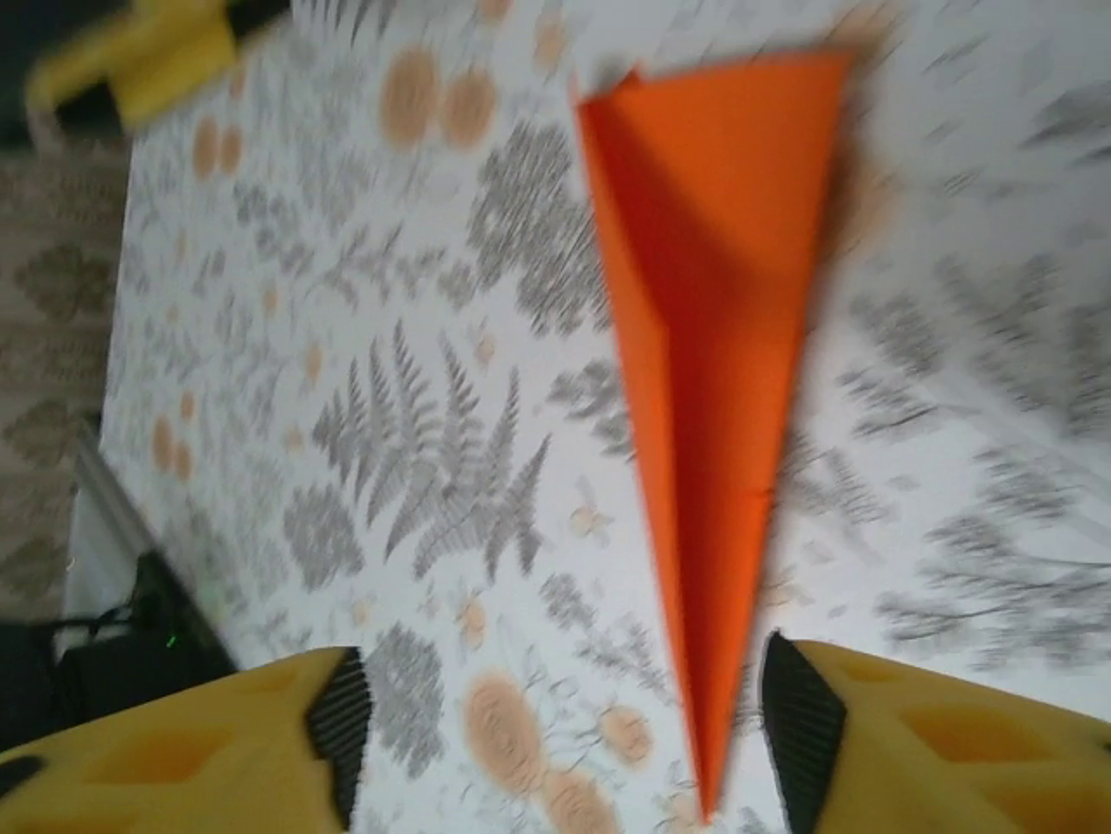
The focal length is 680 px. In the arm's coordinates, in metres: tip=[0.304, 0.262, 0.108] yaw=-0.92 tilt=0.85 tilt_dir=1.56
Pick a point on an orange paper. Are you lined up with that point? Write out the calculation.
Orange paper: at (707, 160)
Where the gripper would land if lowered vertically: (829, 570)
Gap right in the picture ≈ -0.024 m
Gap up in the picture ≈ 0.105 m
Picture right, in the arm's axes = (cos(yaw), sin(yaw)) = (cos(-0.92), sin(-0.92)) = (0.606, -0.796)
Picture up, in the arm's axes = (-sin(yaw), cos(yaw)) = (0.796, 0.606)
Move = gap right * picture right + gap up * picture up = -0.024 * (0.606, -0.796) + 0.105 * (0.796, 0.606) = (0.069, 0.083) m
Target = tip + move = (0.304, 0.262) + (0.069, 0.083) = (0.373, 0.345) m
Length of the move = sqrt(0.069^2 + 0.083^2) = 0.108 m
Lined up (within 0.02 m)? 0.108 >= 0.02, so no
